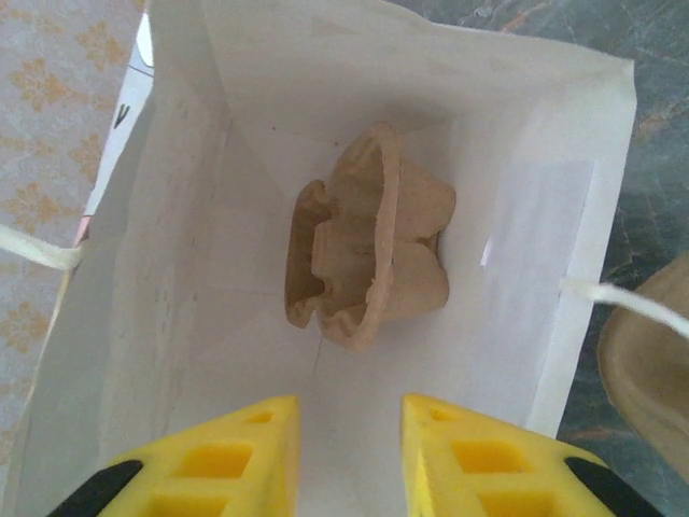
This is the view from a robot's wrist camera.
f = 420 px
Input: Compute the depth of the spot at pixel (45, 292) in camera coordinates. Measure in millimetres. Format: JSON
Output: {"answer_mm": 509}
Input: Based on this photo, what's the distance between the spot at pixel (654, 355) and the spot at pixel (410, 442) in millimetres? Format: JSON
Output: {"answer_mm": 167}
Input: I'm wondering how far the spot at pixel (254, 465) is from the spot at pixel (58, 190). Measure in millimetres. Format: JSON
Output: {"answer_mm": 573}
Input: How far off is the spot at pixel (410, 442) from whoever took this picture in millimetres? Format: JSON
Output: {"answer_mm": 79}
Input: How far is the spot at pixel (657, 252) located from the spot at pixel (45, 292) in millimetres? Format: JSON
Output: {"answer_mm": 610}
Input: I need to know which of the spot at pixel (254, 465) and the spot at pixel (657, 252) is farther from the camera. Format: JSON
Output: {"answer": "spot at pixel (657, 252)"}
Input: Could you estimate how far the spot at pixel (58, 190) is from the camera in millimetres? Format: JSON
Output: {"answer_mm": 510}
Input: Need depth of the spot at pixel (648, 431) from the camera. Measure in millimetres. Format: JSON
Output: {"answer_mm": 173}
